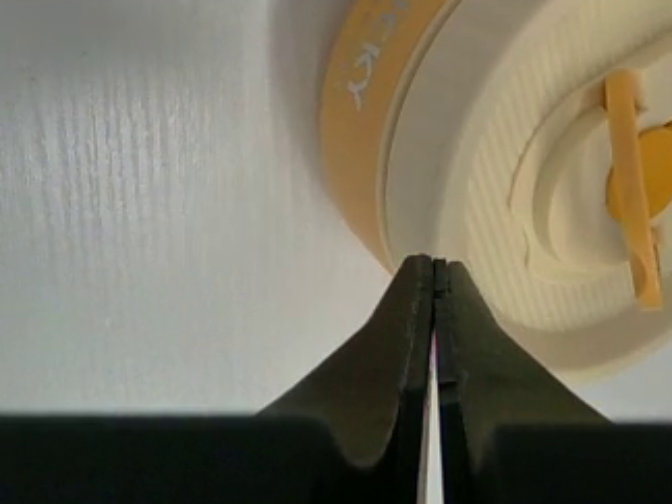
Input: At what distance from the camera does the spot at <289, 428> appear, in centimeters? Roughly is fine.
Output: 4 centimeters
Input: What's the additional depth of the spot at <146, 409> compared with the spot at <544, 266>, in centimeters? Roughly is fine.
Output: 5 centimeters
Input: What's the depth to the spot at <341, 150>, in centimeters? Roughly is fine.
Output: 20 centimeters
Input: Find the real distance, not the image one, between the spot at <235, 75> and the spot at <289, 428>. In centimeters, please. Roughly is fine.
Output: 17 centimeters
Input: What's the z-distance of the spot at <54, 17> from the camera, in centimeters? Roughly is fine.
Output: 17 centimeters
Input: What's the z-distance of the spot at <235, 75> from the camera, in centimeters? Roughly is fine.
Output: 20 centimeters
